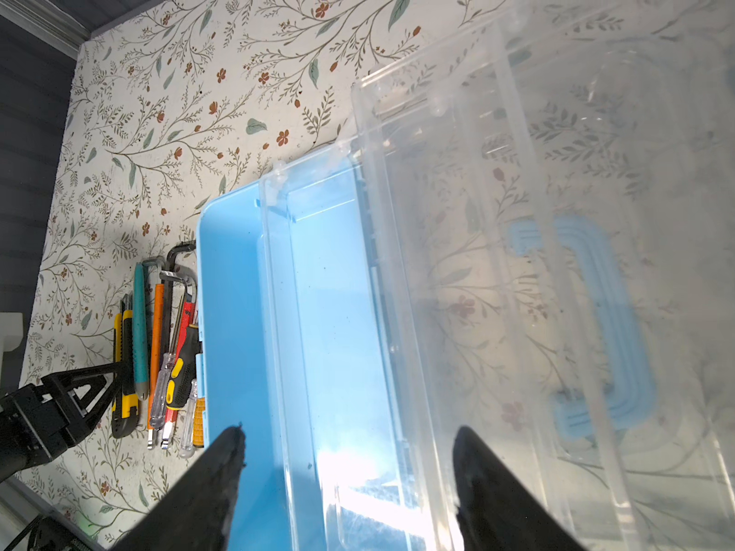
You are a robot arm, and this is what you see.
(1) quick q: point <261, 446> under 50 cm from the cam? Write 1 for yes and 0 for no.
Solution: 1
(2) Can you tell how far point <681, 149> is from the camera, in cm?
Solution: About 20.2 cm
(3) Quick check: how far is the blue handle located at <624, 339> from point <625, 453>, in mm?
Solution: About 63 mm
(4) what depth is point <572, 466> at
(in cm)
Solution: About 20.6 cm
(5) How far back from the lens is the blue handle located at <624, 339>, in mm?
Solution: About 203 mm
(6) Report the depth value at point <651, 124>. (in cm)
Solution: About 20.8 cm
